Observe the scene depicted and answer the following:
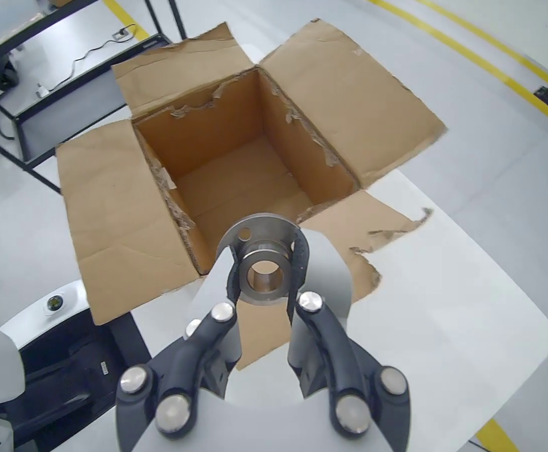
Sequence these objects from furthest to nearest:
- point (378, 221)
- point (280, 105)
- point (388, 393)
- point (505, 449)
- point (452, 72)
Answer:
1. point (452, 72)
2. point (505, 449)
3. point (280, 105)
4. point (378, 221)
5. point (388, 393)

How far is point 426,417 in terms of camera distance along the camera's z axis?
0.331m

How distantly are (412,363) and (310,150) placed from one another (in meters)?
0.371

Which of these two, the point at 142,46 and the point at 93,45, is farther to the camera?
the point at 93,45

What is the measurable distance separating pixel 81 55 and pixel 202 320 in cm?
265.0

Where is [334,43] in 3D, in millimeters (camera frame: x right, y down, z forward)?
(91, -278, 366)

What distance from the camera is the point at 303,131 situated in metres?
0.369

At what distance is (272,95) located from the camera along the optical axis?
41.3 cm

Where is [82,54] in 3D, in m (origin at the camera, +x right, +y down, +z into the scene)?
(-1.512, -1.351, 1.800)

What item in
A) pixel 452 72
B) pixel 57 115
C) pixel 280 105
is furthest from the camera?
pixel 452 72

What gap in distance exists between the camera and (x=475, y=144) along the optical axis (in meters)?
1.220

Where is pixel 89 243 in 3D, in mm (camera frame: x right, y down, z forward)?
(-227, 23, 285)

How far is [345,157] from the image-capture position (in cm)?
31.2

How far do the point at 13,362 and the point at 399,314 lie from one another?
692 millimetres

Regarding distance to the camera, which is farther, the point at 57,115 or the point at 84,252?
the point at 57,115

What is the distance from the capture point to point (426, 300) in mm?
398

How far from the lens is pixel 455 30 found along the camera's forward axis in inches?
62.29

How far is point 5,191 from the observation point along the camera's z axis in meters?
1.328

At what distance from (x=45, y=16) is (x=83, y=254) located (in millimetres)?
865

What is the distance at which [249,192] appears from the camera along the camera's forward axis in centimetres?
50.6

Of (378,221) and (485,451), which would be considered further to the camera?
(485,451)

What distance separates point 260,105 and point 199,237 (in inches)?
11.43

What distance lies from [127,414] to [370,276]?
0.204 meters
